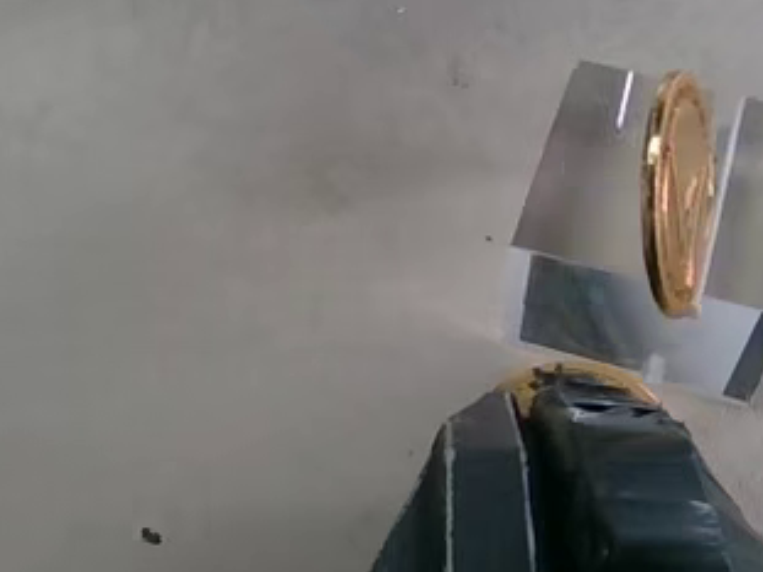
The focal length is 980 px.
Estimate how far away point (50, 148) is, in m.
0.134
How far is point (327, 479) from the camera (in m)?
0.108
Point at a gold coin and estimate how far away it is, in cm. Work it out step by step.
Location: (678, 148)
Edges: (678, 72), (678, 315)
Size in the image = 315 - 72 = 243 px
Real size: about 2.4 cm
Depth = focal length * real size / size in the image = 980 * 2.4 / 243 = 9.7 cm
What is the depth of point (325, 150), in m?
0.133
